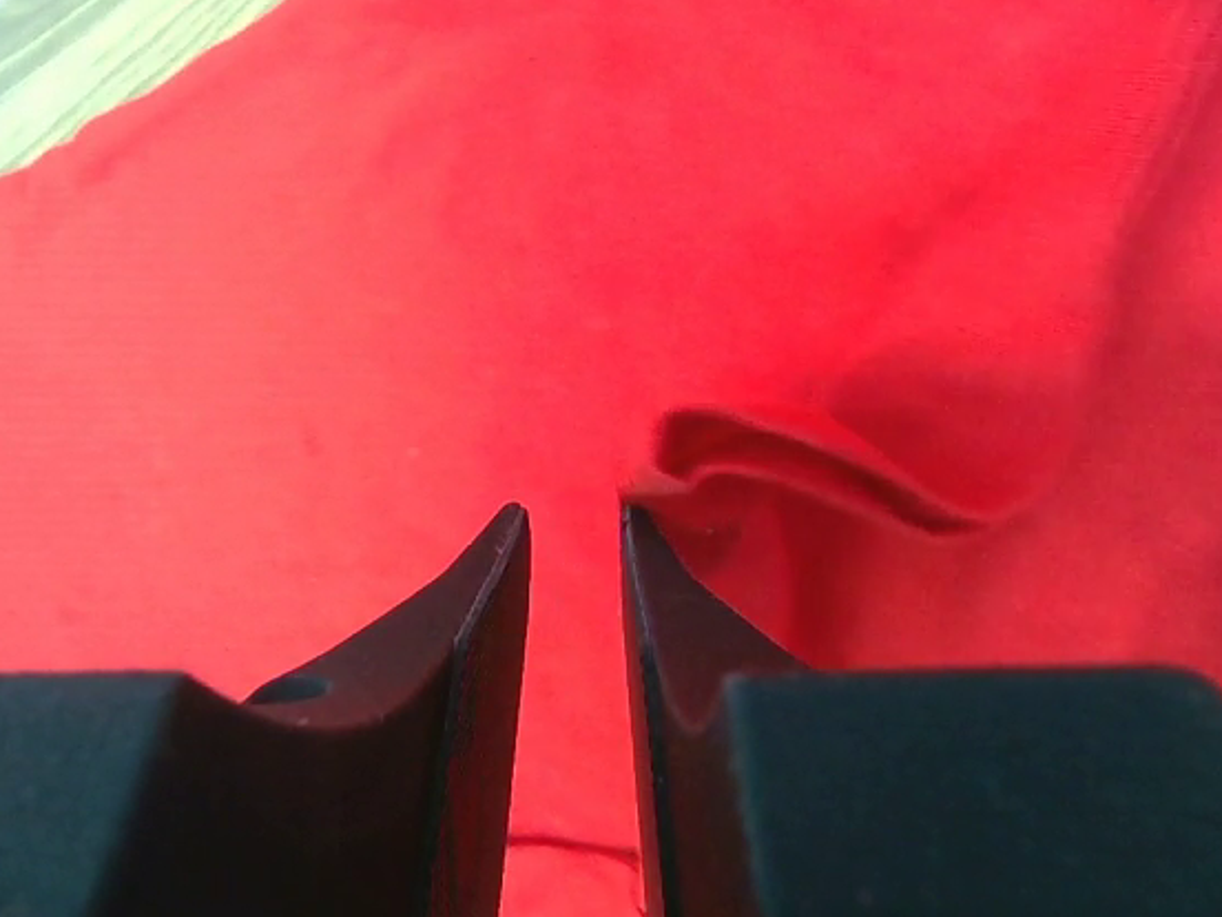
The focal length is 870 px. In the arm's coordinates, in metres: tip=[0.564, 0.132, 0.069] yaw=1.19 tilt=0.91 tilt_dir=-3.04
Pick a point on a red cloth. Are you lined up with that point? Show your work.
Red cloth: pixel (888, 180)
Where the gripper would land, going straight down: (690, 479)
Error right in the image ~ 0.042 m
Error up in the image ~ 0.060 m
Image right, in the arm's axes = (cos(yaw), sin(yaw)) = (cos(1.19), sin(1.19)) = (0.372, 0.928)
Image up, in the arm's axes = (-sin(yaw), cos(yaw)) = (-0.928, 0.372)
Move = error right * image right + error up * image up = 0.042 * (0.372, 0.928) + 0.060 * (-0.928, 0.372) = (-0.040, 0.061) m
New position = tip + move = (0.564, 0.132) + (-0.040, 0.061) = (0.524, 0.193) m
Length of the move = sqrt((-0.040)**2 + 0.061**2) = 0.073 m
Lined up (within 0.02 m)? 0.073 >= 0.02, so no
